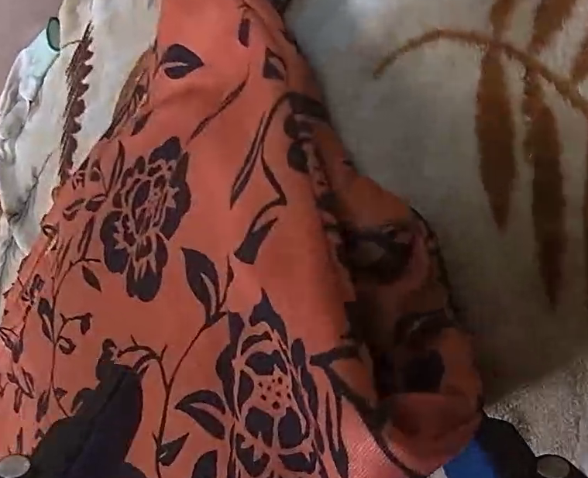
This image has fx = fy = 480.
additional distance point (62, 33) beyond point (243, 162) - 30.3 centimetres
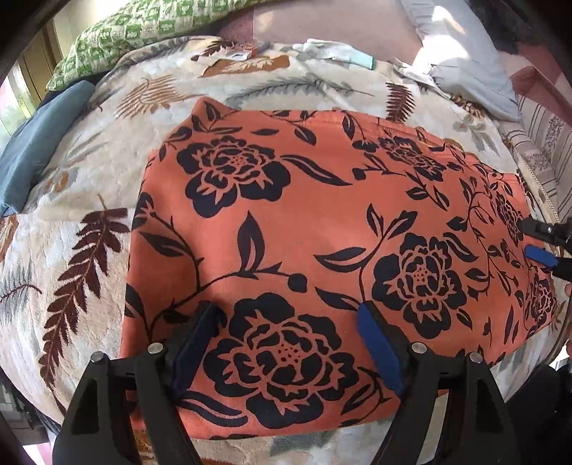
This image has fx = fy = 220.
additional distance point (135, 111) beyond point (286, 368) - 11.8 centimetres
